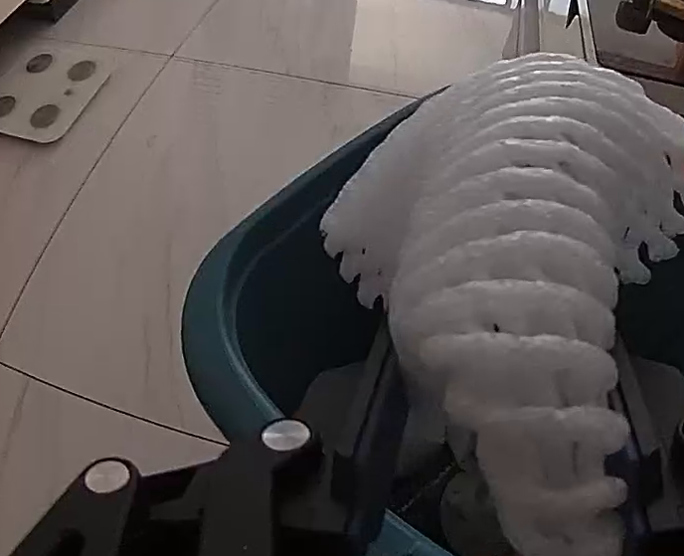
Along the viewing direction, how far away is the spot at pixel (375, 378) (centimeters)? Round it. -> 9 centimeters
Along the viewing direction, how far away is the spot at pixel (61, 286) (centimeters)? Round it. -> 98 centimeters
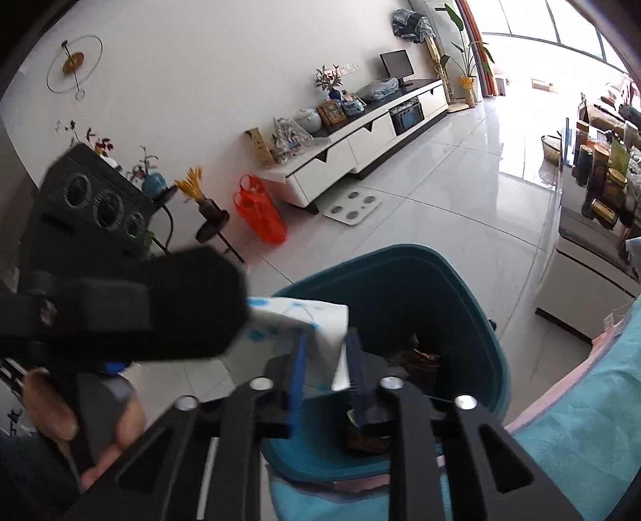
Along the viewing direction, how far away is the spot at pixel (272, 248) (centimeters)? Round it. -> 154 centimeters
Along the viewing direction, how far away is the spot at pixel (367, 132) (centimeters)? Round it. -> 150 centimeters
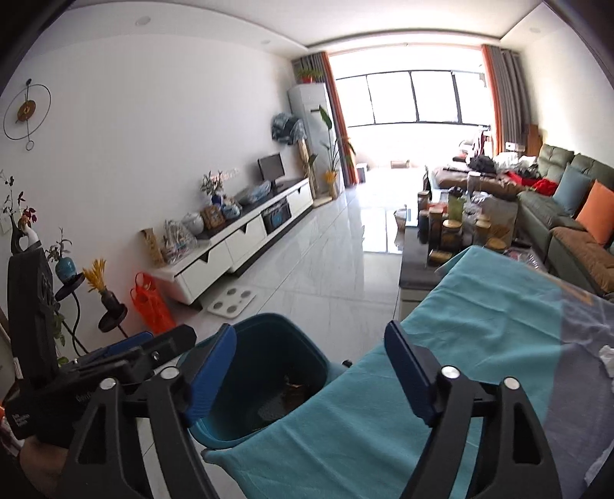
Along the viewing direction, how far away is the spot at pixel (271, 250) (centimeters)? Round it. -> 225 centimeters
Along the viewing direction, how far away is the spot at pixel (137, 251) (centimeters)? Round it. -> 137 centimeters
